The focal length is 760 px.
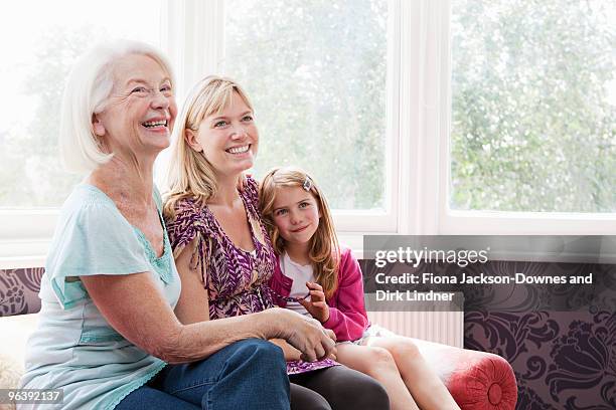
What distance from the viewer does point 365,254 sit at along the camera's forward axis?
10.2 ft

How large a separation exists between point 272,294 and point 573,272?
153cm

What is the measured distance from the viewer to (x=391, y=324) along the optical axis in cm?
303

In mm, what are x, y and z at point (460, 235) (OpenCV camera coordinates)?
(638, 129, 3162)

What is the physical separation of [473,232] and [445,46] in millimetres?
784

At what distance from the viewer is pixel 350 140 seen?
3.22 meters

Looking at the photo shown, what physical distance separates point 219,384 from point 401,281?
1.78 meters

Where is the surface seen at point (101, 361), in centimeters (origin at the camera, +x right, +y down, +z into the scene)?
(-43, 33, 157)

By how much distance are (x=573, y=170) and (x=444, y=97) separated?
63 cm

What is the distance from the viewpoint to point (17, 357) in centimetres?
184

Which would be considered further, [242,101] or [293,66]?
[293,66]

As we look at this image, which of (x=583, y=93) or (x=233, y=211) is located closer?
(x=233, y=211)

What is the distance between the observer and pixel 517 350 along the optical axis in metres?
3.15

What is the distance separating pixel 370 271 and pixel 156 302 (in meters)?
1.72

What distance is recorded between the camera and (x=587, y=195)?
3.19 m

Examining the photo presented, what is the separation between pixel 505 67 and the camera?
3.19 meters

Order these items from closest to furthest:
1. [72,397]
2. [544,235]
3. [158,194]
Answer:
[72,397] < [158,194] < [544,235]

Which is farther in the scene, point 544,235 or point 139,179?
point 544,235

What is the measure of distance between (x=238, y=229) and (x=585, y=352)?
180 cm

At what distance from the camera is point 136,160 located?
5.56 ft

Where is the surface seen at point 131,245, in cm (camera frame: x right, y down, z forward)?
(-36, 8, 156)

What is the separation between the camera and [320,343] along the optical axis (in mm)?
1628

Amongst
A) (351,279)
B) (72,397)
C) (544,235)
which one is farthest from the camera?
(544,235)
